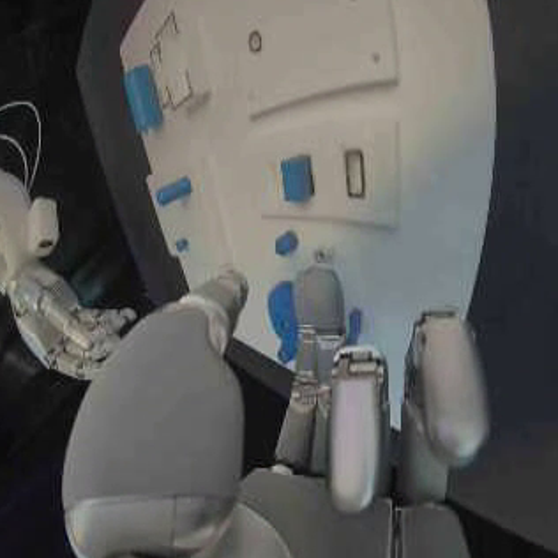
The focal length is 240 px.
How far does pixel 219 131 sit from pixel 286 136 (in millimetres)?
75

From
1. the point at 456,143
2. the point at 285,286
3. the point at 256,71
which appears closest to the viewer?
the point at 456,143

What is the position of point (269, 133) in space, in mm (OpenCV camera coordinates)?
(-6, -89, 174)

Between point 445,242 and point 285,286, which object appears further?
point 285,286

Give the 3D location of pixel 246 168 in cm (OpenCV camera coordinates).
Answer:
(-2.7, -7.7, 20.3)

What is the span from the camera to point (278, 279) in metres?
0.242

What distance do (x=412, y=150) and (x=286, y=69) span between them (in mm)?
87

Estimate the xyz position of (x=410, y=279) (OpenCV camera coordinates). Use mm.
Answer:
(90, -2, 152)

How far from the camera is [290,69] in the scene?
0.139 m

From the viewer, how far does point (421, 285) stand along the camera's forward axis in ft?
0.484

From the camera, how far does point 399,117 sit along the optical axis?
0.387 feet

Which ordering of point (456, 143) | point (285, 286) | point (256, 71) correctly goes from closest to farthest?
point (456, 143)
point (256, 71)
point (285, 286)

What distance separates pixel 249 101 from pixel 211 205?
0.362 feet

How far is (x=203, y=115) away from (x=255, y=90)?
0.073 m

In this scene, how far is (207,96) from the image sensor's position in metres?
0.196

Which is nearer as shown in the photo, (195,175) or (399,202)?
(399,202)

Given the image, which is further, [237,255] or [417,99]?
[237,255]

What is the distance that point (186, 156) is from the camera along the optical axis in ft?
0.818

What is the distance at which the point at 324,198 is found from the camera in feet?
0.536

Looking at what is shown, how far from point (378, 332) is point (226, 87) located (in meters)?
0.203

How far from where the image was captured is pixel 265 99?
159 millimetres

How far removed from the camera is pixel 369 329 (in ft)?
0.627

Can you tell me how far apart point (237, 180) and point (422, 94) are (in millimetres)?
159
